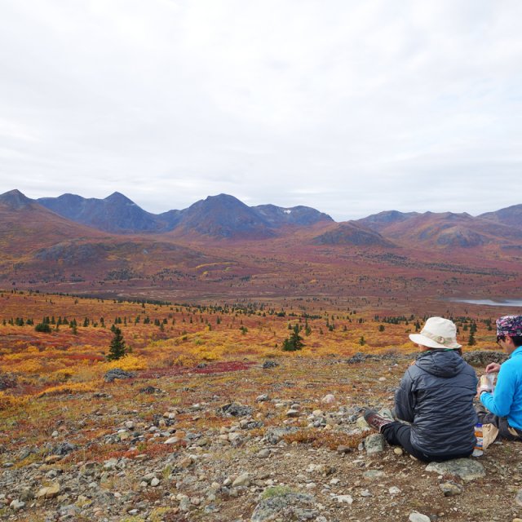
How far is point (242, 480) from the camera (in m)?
5.988
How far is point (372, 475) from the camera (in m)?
5.594
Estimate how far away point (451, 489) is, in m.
4.754
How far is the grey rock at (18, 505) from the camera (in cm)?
631.2
